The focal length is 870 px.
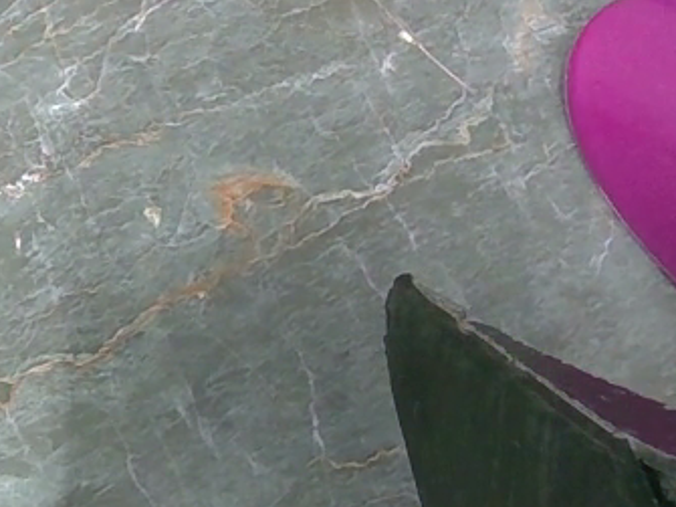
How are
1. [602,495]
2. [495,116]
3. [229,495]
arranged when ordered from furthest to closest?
1. [495,116]
2. [229,495]
3. [602,495]

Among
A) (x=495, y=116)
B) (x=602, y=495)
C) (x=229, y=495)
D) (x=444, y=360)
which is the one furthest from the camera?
(x=495, y=116)

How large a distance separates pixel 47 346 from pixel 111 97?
0.063 meters

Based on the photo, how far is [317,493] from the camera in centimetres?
18.1

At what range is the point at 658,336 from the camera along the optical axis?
190 mm

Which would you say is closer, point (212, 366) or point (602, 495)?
point (602, 495)

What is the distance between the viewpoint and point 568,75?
0.205 m

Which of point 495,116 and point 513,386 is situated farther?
point 495,116

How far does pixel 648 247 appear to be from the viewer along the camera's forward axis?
0.632ft

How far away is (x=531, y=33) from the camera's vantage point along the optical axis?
211 millimetres

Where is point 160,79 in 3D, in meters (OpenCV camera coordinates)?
(-0.043, -0.043, 0.209)

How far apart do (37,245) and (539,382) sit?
0.130 metres

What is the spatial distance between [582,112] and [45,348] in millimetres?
127

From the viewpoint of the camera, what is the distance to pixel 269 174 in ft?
0.660

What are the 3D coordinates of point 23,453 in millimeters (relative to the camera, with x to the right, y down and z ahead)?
(-68, 44, 182)

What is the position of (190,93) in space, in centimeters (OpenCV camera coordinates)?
(-3.6, -3.9, 20.8)

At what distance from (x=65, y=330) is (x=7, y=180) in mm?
41

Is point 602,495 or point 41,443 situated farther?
point 41,443

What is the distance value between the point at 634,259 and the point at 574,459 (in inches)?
4.34

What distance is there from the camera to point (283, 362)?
189mm

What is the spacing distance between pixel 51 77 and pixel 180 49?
34mm

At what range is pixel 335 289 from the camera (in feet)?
0.634

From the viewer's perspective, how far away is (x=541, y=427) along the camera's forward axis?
0.099 m
